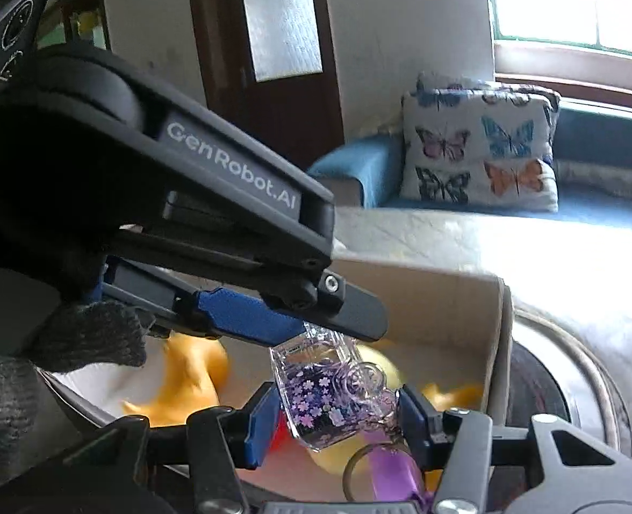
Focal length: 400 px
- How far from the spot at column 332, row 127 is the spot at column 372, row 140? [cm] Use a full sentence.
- The straight-line distance between the spot at column 372, row 140 and the spot at column 332, row 127 is 64.4 cm.
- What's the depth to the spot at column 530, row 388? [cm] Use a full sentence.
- The spot at column 530, row 388 lies at roughly 23.8 cm from the camera.
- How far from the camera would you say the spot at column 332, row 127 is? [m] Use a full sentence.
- The spot at column 332, row 127 sits 2.122 m from the camera.
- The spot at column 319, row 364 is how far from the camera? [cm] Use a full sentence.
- The spot at column 319, row 364 sits 13.5 cm from the camera.
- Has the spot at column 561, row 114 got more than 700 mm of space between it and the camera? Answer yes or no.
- Yes
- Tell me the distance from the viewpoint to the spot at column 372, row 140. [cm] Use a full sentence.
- In camera coordinates, the spot at column 372, row 140 has a depth of 154.1 cm.
